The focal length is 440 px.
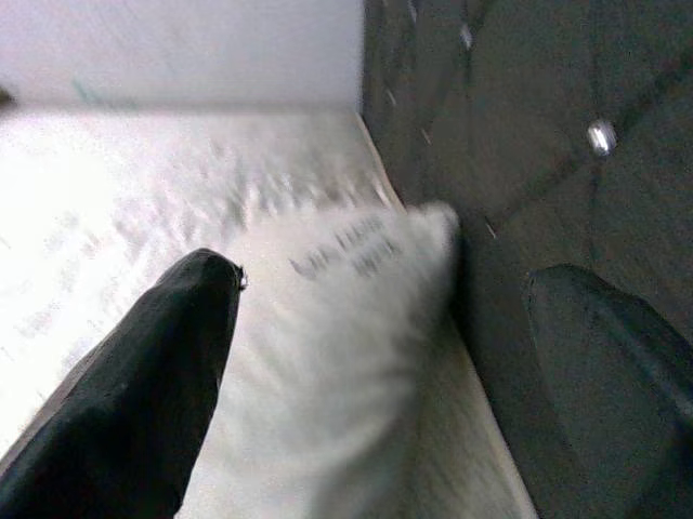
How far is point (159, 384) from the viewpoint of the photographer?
0.213 ft

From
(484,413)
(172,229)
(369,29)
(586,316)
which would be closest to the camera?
(586,316)

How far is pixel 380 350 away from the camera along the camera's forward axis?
41.5cm

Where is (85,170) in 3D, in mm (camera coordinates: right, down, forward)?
(-598, -196, 1005)

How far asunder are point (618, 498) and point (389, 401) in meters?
0.327

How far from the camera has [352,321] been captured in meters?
0.423

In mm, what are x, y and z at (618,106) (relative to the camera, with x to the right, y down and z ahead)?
(187, -103, 303)

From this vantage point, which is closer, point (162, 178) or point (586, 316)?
point (586, 316)

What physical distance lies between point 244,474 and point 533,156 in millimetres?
359

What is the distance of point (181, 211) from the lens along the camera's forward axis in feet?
2.854

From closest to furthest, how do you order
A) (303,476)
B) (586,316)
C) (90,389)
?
1. (90,389)
2. (586,316)
3. (303,476)

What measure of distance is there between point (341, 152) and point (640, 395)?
1068 mm

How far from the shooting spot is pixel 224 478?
0.300 m

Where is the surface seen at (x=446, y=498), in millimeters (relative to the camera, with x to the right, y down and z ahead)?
(99, 242, 439)

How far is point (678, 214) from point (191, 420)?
293mm

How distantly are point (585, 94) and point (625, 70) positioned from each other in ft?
0.129

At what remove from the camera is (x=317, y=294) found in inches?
17.25

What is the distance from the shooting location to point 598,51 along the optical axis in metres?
0.321

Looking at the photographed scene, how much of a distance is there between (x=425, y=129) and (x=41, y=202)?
76.5 cm

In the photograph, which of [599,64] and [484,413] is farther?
[484,413]

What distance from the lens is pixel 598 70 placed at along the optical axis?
1.054 ft

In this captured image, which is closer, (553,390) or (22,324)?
(553,390)

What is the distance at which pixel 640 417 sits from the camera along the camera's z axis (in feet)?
0.215
